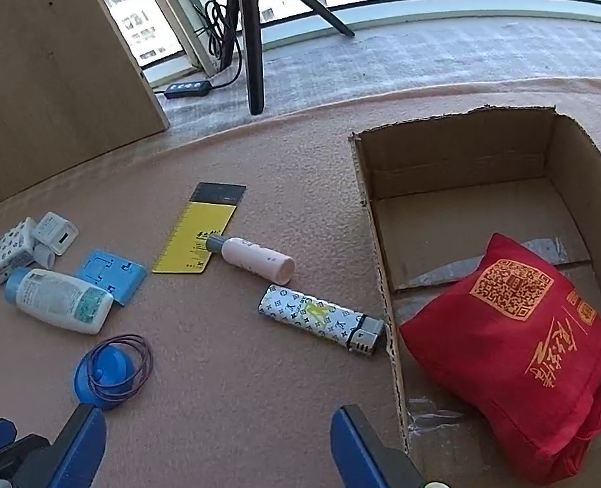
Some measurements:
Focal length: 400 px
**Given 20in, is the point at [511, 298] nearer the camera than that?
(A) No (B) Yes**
(B) Yes

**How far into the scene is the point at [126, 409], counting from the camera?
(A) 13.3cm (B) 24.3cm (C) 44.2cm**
(B) 24.3cm

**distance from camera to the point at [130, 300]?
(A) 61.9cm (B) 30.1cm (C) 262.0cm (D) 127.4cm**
(B) 30.1cm

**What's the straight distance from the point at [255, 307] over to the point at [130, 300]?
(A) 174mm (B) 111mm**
(B) 111mm

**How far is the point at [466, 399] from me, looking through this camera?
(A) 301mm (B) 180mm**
(B) 180mm

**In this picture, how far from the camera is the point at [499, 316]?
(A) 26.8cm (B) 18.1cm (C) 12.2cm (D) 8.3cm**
(B) 18.1cm

